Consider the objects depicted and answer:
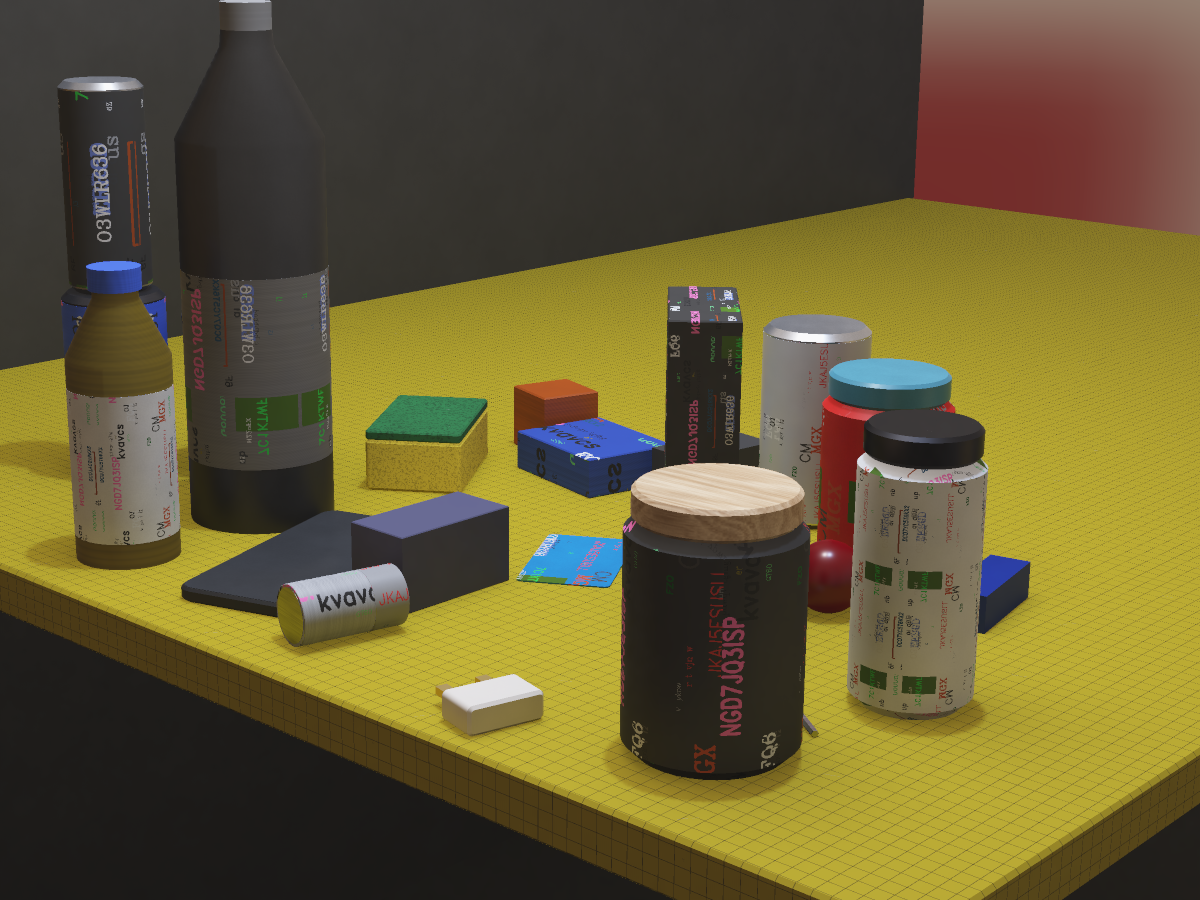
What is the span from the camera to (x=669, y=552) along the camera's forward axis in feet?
2.863

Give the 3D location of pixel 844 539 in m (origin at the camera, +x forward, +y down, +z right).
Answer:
(1.142, 0.050, 0.137)

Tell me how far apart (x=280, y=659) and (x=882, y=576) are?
1.012 feet

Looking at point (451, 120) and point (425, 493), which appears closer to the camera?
point (425, 493)

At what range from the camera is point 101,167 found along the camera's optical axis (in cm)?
127.8

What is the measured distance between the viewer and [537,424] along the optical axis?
1.395 metres

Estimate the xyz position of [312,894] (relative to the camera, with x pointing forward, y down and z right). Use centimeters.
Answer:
(199.8, 43.5, -28.1)

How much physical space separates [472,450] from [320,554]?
0.657 ft

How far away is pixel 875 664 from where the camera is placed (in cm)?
96.2

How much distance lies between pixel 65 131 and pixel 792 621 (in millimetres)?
634

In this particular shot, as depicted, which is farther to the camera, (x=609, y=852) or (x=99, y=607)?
(x=99, y=607)

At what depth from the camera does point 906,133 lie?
8.283 ft

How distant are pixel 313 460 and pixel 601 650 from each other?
0.271 metres

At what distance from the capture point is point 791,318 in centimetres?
125.8

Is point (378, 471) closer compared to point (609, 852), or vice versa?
point (609, 852)

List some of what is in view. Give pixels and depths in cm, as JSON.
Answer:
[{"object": "can", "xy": [104, 174], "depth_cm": 128.0}, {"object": "box", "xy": [587, 455], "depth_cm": 130.7}]

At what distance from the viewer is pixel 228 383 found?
47.40 inches

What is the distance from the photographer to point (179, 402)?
1.531 meters
